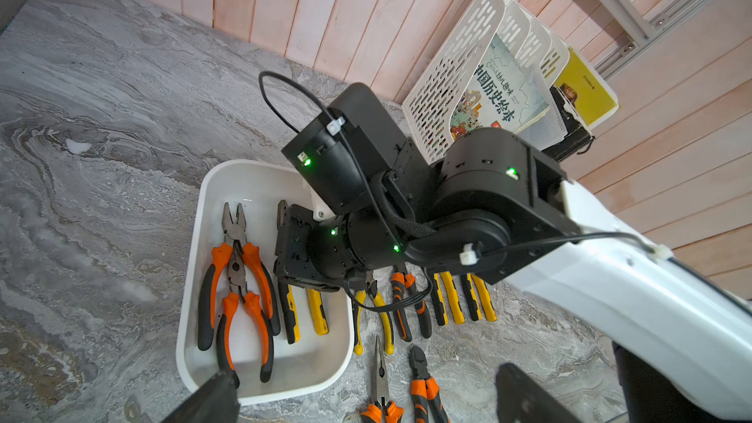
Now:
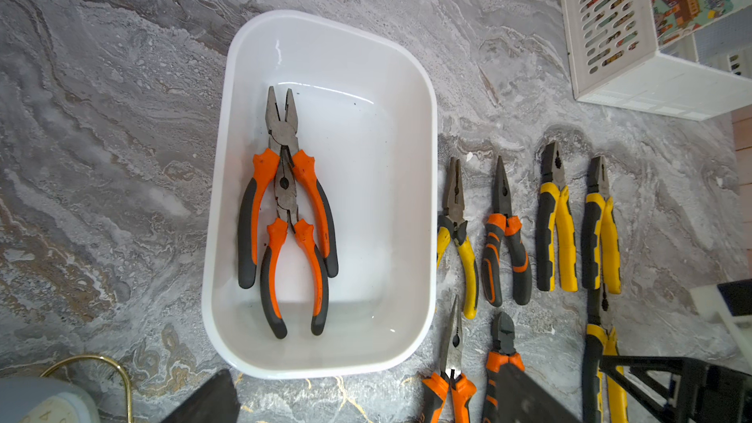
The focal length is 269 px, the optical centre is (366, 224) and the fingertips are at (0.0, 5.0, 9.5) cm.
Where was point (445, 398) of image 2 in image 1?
[380, 422]
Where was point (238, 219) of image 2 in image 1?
[199, 296]
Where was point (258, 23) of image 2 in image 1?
[220, 167]
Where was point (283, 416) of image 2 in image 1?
out of view
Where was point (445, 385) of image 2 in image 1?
[379, 411]
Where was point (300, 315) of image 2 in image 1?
[249, 371]
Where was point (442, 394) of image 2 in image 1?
[377, 419]
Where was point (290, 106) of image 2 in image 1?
[240, 214]
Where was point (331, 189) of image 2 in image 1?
[272, 268]
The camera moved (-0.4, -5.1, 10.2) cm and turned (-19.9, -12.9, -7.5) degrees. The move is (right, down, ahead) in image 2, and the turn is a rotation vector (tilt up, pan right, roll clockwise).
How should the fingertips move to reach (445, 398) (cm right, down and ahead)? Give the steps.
Same point in image 1: (380, 422)
Lens distortion: small
Corrected for the turn = (380, 422) rotated by (19.9, 12.9, 7.5) degrees = (418, 310)
Shift in y = 310 - 398 = -88 px
Pixels from centre = 310 - 224 = 86 px
Depth = (focal length × move down - pixels from centre × move ahead) / shift = (269 × (-5.1) - 86 × 10.2) / (-88) = (-1371.9 - 877.2) / (-88) = -2249.1 / (-88) = 25.6 cm
Right of the camera ≈ 7.6 cm
Down from the camera ≈ 15.5 cm
From the fingertips = (right, down, depth) - fingertips = (7.6, 15.5, 25.6) - (0.0, 5.0, 9.5) = (7.6, 10.5, 16.1) cm
Is that point where the fingertips would close? no
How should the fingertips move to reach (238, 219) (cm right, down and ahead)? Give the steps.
Same point in image 1: (199, 296)
Lens distortion: small
Corrected for the turn = (199, 296) rotated by (19.9, 12.9, 7.5) degrees = (275, 182)
Shift in x = 275 - 238 = 37 px
Pixels from centre = 275 - 366 = -91 px
Depth = (focal length × move right - pixels from centre × move ahead) / shift = (269 × (-0.4) - (-91) × 10.2) / 37 = (-107.6 - (-928.2)) / 37 = 820.6 / 37 = 22.2 cm
Right of the camera = (x - centre x) × depth / focal length = (238 - 366) × 22.2 / 269 = -10.6 cm
Down from the camera = (y - centre y) × depth / focal length = (219 - 224) × 22.2 / 269 = -0.4 cm
From the fingertips = (right, down, depth) - fingertips = (-10.6, -0.4, 22.2) - (0.0, 5.0, 9.5) = (-10.6, -5.4, 12.7) cm
Is that point where the fingertips would close? no
